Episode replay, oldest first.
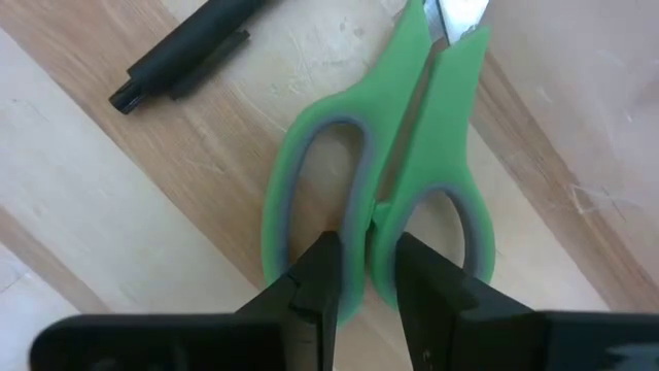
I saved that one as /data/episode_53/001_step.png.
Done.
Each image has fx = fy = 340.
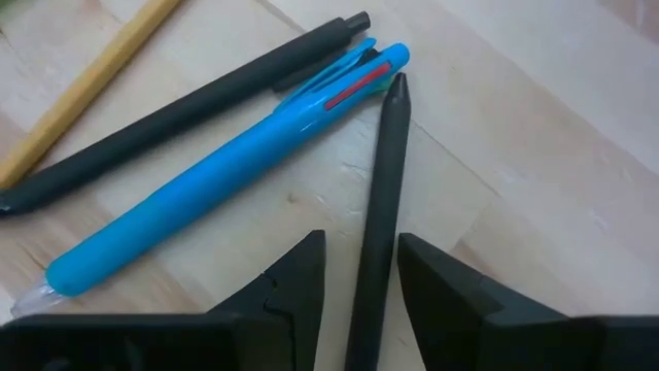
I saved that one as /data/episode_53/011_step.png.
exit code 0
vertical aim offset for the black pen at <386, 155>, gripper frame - Up 2.7 cm
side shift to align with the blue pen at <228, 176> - Left 4.2 cm
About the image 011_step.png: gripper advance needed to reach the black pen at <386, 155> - 1.1 cm
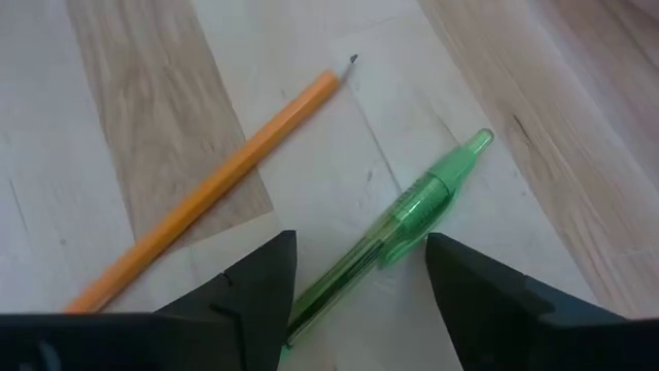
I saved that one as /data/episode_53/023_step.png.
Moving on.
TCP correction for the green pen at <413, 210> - Right 1.6 cm, up 1.1 cm
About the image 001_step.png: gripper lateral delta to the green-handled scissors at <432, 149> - Right 1.9 cm
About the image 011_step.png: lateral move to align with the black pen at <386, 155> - Right 0.8 cm
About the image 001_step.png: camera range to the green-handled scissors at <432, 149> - 9.7 cm
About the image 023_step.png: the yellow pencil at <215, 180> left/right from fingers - Left 4.7 cm
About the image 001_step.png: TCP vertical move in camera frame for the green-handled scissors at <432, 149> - Up
